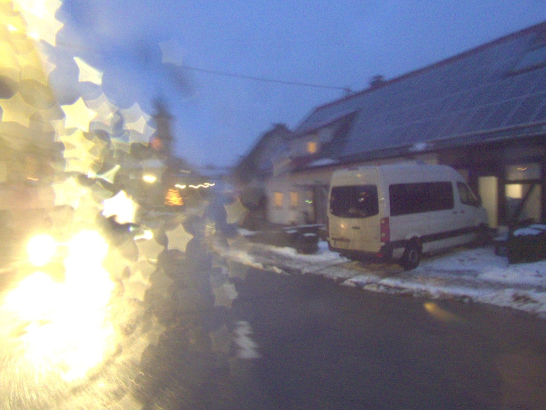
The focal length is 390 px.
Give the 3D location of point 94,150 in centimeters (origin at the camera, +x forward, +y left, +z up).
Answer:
(4320, 2037, 600)

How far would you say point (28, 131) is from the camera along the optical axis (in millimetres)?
15617

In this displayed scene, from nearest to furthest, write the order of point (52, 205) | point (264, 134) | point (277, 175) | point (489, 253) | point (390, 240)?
point (390, 240)
point (489, 253)
point (52, 205)
point (277, 175)
point (264, 134)

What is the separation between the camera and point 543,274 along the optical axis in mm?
8479

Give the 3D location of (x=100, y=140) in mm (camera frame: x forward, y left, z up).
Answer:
(44290, 20217, 7252)

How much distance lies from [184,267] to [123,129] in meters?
45.6

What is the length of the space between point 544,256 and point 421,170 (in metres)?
3.48

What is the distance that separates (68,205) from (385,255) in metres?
16.1

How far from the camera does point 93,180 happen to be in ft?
136

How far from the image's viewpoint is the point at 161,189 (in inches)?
3074

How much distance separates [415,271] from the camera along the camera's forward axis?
964 centimetres

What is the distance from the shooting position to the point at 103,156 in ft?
141

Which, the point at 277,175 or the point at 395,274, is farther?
the point at 277,175

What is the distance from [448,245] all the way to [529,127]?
407 cm

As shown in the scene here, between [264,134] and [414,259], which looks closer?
[414,259]

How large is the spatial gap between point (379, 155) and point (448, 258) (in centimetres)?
704

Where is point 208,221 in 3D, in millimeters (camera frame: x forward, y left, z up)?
(29663, 5005, -1247)

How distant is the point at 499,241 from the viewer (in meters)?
11.2

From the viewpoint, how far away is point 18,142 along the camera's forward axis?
14.9 m

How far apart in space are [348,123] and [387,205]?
14353 millimetres

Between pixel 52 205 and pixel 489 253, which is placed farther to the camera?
pixel 52 205

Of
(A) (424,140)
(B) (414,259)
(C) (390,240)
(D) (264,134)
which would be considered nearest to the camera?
(C) (390,240)

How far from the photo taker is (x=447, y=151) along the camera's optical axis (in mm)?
15486
